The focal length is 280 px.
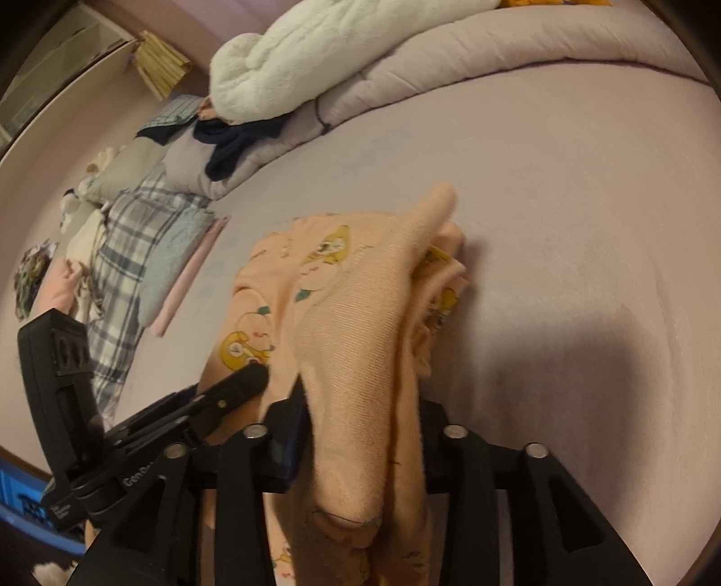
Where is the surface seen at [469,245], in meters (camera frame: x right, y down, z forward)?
(0.059, -0.027, 0.143)

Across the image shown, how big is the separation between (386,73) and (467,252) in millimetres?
330

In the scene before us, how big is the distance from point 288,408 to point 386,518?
0.154 ft

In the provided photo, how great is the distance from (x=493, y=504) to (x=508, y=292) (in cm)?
9.4

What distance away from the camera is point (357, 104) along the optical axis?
1.173 ft

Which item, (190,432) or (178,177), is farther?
(178,177)

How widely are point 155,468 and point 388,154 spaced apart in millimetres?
285

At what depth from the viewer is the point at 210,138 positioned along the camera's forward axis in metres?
0.468

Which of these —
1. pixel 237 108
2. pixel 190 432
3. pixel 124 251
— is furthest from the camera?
pixel 124 251

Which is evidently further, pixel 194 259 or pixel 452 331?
pixel 194 259

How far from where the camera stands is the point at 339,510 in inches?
2.29

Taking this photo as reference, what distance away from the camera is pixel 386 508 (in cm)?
6.1

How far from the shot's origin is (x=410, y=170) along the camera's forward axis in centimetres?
21.5

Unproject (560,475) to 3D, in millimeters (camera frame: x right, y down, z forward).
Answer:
(55, 49, 49)

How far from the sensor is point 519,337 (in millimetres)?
102

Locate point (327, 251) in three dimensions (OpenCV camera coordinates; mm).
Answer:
(-16, -20, 136)

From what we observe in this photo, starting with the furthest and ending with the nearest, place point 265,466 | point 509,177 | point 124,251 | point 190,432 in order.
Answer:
1. point 124,251
2. point 509,177
3. point 190,432
4. point 265,466

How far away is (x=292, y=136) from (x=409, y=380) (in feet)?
1.673

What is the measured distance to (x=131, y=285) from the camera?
0.531 meters

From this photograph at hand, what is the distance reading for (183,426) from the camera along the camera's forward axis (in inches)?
3.72

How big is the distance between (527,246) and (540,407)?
7.8 centimetres

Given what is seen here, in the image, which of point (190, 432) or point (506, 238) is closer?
point (190, 432)

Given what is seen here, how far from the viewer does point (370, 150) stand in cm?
27.9
